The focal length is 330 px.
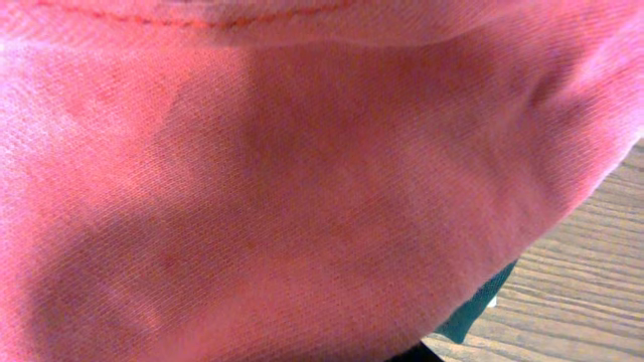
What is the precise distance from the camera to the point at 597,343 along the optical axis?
0.819 feet

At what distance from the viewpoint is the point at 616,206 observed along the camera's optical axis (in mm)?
246

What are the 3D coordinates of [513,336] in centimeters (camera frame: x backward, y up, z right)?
(-23.9, -11.4, 14.0)

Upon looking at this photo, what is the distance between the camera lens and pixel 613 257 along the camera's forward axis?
248 mm

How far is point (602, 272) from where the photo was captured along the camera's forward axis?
9.74 inches

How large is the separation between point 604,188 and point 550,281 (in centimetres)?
8.1

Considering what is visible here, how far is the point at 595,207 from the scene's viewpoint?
244 millimetres

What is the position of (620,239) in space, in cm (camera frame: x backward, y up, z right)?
(-24.8, -4.5, 22.7)

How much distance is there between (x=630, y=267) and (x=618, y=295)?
0.023m

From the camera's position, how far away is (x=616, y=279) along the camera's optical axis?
9.82 inches

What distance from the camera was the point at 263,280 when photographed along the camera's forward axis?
2.85 inches

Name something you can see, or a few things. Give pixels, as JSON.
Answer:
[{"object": "red-orange T-shirt", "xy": [283, 181]}]

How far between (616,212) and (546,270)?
72 millimetres

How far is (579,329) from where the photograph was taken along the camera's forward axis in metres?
0.247
